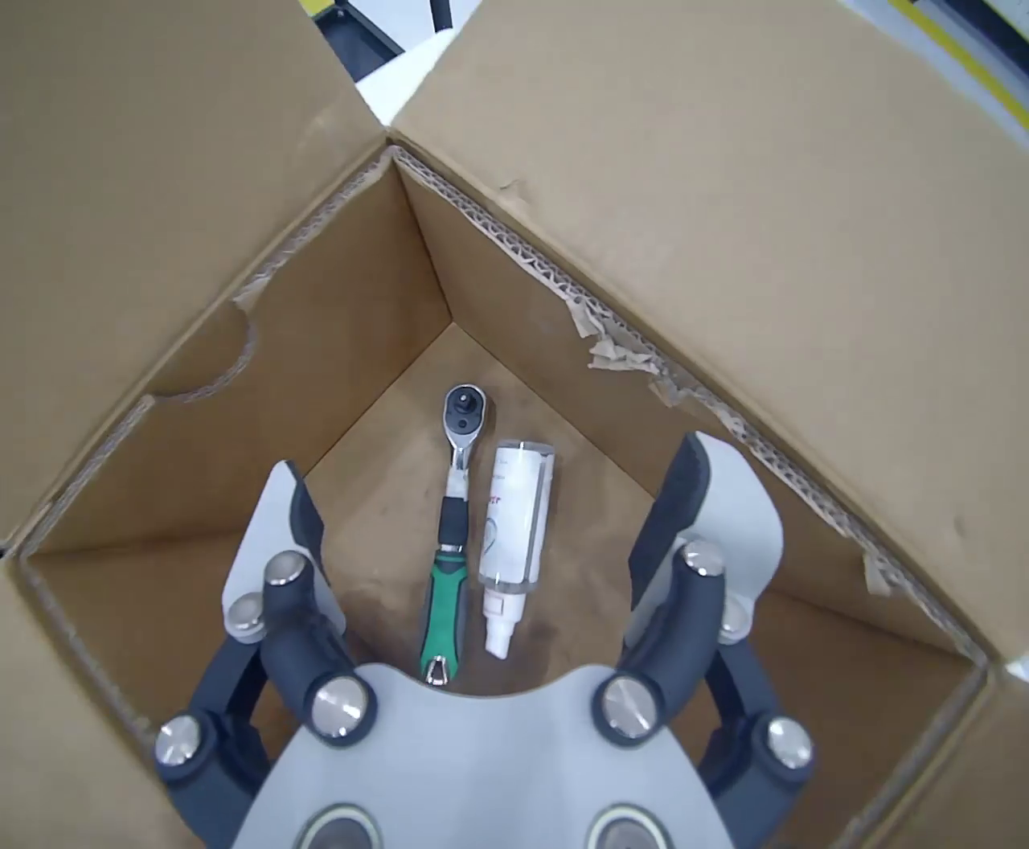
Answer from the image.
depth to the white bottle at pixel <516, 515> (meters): 0.250
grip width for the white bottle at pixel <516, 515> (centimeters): 3.8
